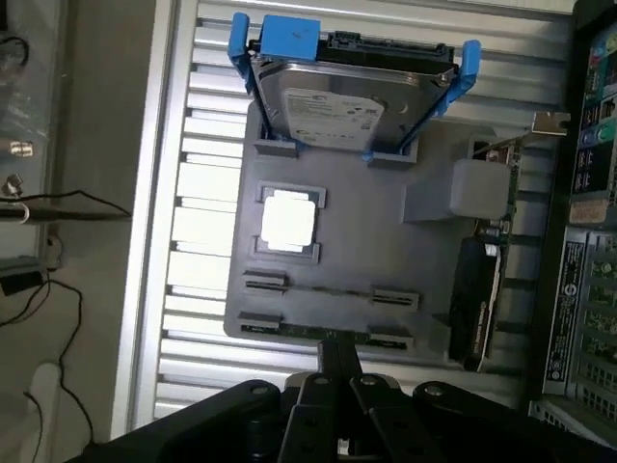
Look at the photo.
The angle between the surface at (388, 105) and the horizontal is 87 degrees.
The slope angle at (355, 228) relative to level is 1 degree.
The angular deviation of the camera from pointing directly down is 0 degrees.
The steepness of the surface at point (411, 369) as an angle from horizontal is 0 degrees.
